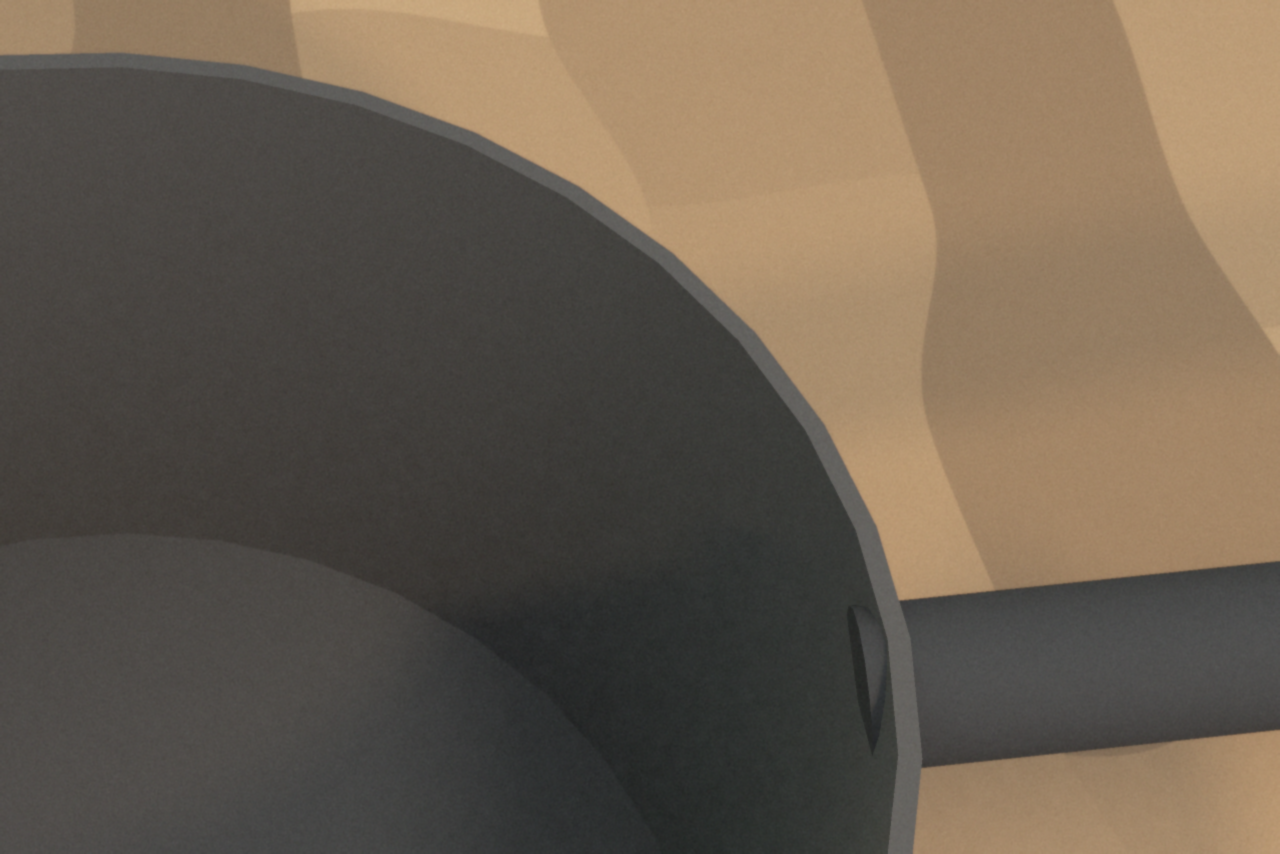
Query: Distance of point column 1186, row 697 from the lens in millimetres?
Result: 314 millimeters.
Query: Depth to point column 139, row 264, please. (Unit: millimetres)
Result: 385 millimeters.
Query: Depth reading at point column 1272, row 634 in millimetres?
Result: 314 millimeters.
